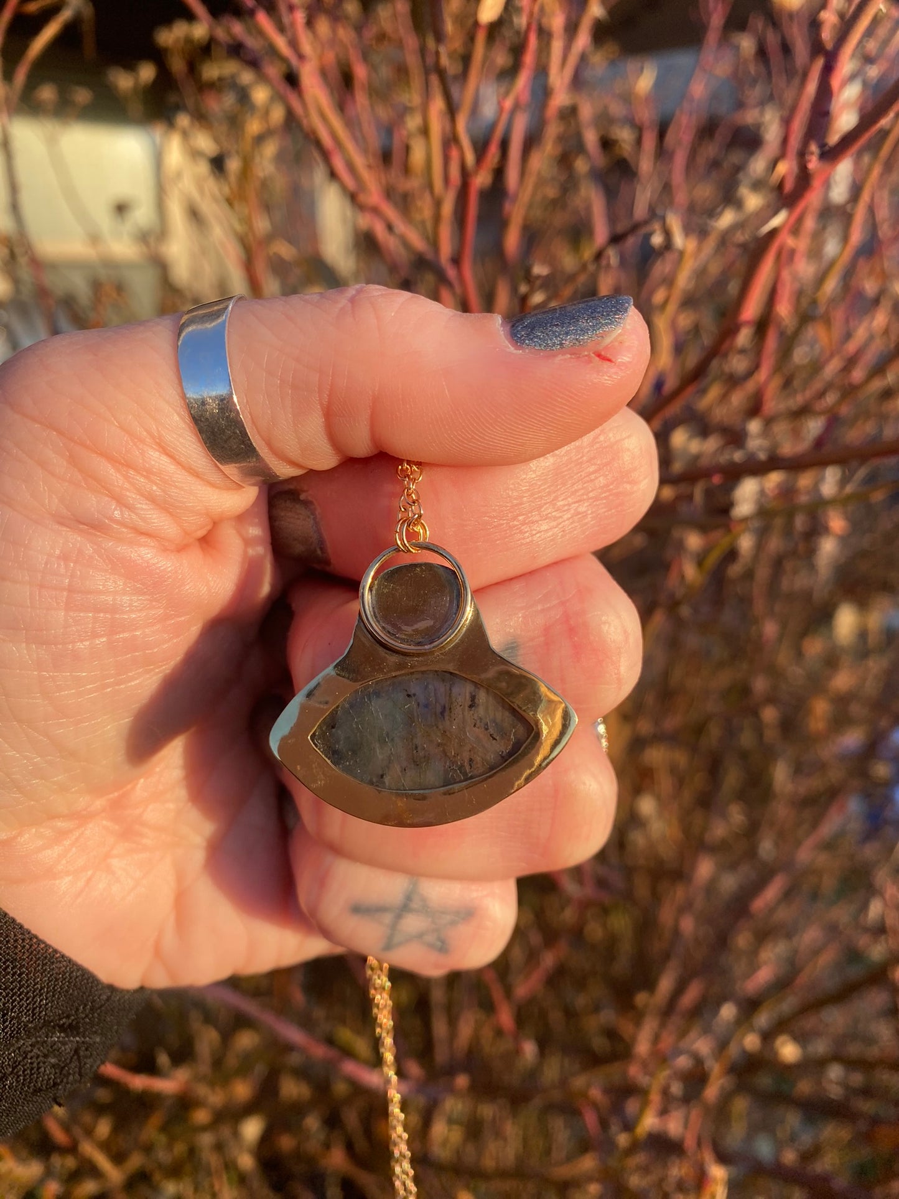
* **the round stone at (416, 602) width (real) (mm):** 11
* **est. length of the marquise-cut stone at (422, 733) (mm):** 26
* **true length of the silver ring at (218, 392) (mm):** 21
